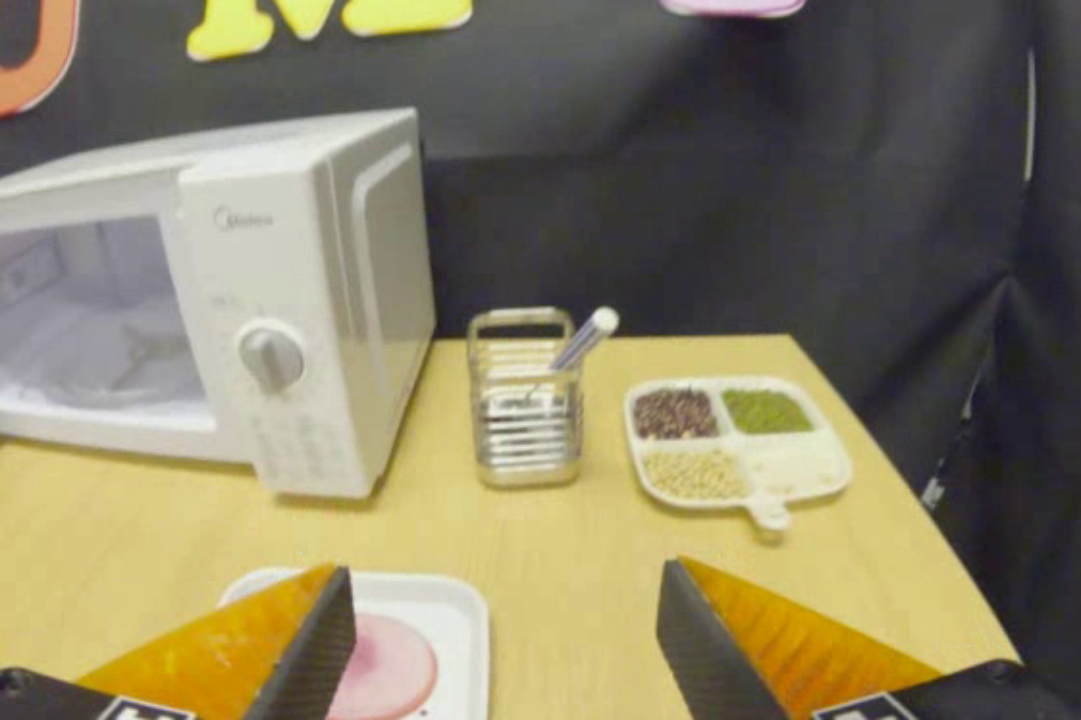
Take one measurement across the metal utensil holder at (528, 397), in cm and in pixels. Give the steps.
True size ≈ 7.8 cm
Opposite edges: (471, 397), (580, 397)
Size in pixels = 580 - 471 = 109 px
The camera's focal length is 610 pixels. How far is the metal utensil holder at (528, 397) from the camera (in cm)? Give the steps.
Depth = focal length * true size / size in pixels = 610 * 7.8 / 109 = 43.7 cm
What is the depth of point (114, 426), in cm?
42.4
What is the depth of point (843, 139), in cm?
66.0
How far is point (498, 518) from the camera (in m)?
0.40
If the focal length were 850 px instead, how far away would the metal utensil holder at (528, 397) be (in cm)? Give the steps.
Depth = focal length * true size / size in pixels = 850 * 7.8 / 109 = 60.8 cm
